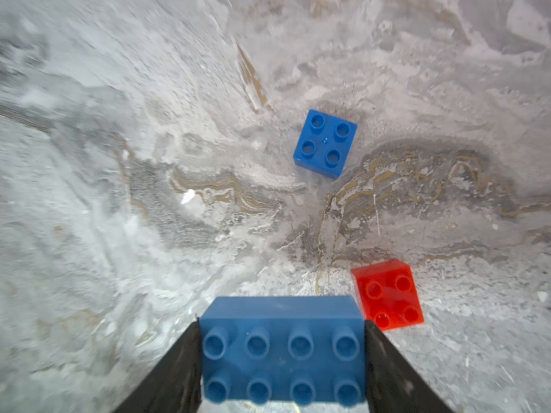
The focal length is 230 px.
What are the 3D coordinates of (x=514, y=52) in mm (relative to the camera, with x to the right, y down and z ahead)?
(158, -95, 146)

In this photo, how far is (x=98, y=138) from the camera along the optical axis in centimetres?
19.3

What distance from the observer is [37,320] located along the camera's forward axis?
0.195 m

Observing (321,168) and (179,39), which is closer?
(321,168)

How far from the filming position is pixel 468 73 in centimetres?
15.0

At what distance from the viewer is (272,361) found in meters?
0.083

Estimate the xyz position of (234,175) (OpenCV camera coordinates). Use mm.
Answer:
(-30, -22, 173)

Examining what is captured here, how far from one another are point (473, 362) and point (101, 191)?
289 mm

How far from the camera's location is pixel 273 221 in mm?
167

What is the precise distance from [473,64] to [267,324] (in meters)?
0.198

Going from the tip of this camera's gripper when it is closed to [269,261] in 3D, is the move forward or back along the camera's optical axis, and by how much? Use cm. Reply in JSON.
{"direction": "forward", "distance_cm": 7.0}

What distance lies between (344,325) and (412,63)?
16.7 cm

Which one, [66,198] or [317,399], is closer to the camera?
[317,399]

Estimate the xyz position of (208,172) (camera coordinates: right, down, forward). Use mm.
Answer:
(-50, -24, 176)

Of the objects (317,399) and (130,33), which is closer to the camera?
(317,399)

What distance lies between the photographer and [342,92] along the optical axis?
0.163 meters

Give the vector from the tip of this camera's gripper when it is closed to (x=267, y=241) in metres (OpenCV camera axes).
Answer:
(-0.010, -0.026, 0.071)

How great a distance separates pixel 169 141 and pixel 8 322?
0.639ft

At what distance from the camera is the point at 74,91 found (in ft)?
0.653

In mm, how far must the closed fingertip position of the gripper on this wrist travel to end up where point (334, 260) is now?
75

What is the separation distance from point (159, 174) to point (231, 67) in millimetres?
95

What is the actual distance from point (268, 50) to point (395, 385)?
0.195 meters

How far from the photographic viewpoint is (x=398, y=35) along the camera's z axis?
158 millimetres

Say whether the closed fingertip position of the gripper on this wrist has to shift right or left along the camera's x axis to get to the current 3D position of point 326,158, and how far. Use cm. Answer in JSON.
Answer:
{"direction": "right", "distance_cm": 2.7}

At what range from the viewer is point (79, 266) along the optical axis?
0.626ft

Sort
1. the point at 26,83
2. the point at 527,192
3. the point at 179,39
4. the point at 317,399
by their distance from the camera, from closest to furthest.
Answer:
the point at 317,399 → the point at 527,192 → the point at 179,39 → the point at 26,83

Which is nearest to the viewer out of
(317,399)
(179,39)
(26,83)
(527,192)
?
(317,399)
